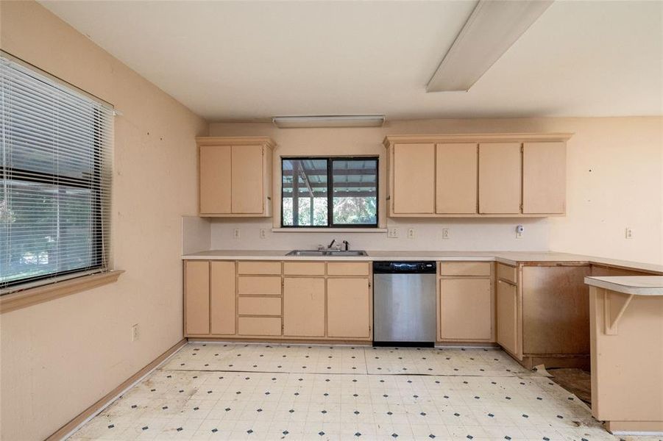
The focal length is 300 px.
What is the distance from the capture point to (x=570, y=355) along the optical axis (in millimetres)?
2535

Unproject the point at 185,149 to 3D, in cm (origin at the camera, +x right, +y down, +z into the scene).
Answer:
(-151, -74, 307)

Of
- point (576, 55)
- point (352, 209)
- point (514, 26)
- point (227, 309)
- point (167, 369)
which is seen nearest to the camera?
point (514, 26)

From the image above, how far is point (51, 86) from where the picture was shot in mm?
1668

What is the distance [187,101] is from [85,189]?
4.70ft

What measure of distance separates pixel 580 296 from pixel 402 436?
6.51ft

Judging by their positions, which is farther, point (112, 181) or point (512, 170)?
point (512, 170)

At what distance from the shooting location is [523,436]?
1731 mm

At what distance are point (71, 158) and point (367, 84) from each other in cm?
217

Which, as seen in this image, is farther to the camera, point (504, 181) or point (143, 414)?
point (504, 181)

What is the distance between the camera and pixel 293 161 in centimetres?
363

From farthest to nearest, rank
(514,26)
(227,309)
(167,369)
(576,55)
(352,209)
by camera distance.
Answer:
(352,209), (227,309), (167,369), (576,55), (514,26)

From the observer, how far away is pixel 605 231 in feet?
11.0

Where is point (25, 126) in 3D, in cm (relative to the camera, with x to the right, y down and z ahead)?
(-158, -49, 153)

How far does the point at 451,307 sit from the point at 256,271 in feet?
6.46

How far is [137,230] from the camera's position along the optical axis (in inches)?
91.7

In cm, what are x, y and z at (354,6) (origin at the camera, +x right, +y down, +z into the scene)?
(13, -117, 163)

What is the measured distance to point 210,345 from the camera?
9.93ft

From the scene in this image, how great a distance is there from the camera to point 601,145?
10.9 ft

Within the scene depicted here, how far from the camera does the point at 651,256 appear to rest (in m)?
3.29

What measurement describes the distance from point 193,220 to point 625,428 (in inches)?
148

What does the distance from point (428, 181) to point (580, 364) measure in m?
2.09

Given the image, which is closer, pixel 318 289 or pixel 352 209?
pixel 318 289
